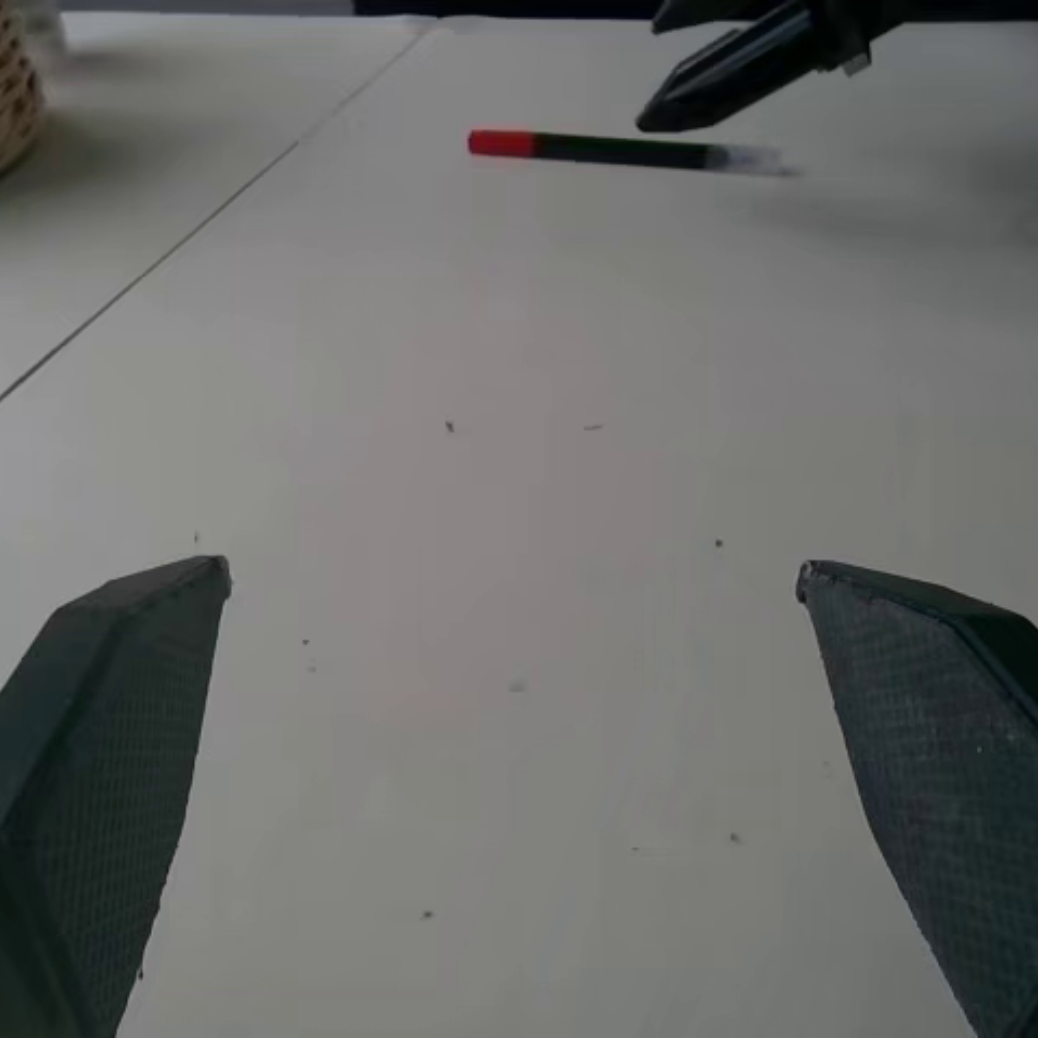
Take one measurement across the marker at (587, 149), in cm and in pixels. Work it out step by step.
Physical size ≈ 14.2 cm
Opposite edges: (467, 141), (780, 163)
Size in pixels = √((780 − 467)² + (163 − 141)²) = 314 px
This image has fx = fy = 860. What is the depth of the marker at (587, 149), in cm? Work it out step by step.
Distance = focal length × physical size ÷ size in pixels = 860 × 14.2 ÷ 314 = 38.9 cm
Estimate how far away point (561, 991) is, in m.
0.144
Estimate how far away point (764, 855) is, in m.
0.156
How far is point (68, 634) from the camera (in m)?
0.074
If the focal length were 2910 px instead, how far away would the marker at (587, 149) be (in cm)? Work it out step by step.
Distance = focal length × physical size ÷ size in pixels = 2910 × 14.2 ÷ 314 = 131.6 cm
